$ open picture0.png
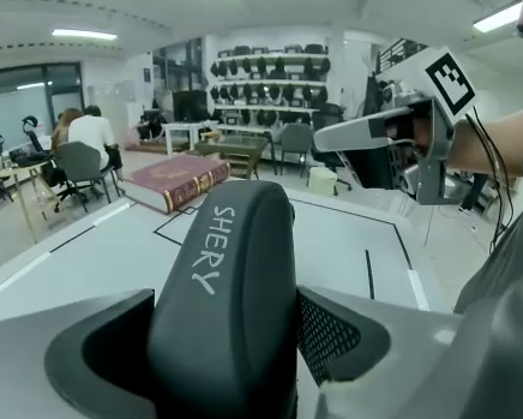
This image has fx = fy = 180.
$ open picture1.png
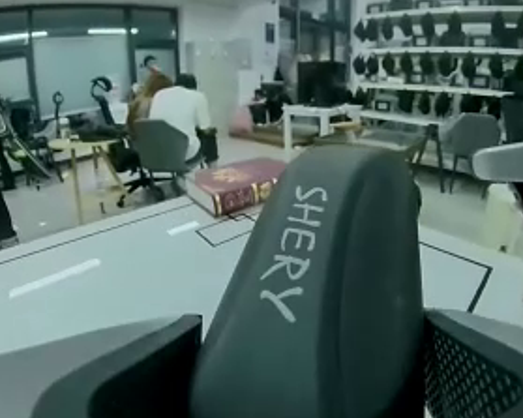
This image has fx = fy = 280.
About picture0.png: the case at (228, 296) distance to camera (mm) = 65
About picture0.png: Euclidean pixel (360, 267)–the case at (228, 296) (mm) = 240
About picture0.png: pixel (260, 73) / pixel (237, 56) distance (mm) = 495
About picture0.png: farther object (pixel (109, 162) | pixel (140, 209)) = pixel (109, 162)
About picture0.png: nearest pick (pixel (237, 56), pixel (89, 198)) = pixel (89, 198)
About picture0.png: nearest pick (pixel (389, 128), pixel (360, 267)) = pixel (389, 128)
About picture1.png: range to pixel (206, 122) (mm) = 2350
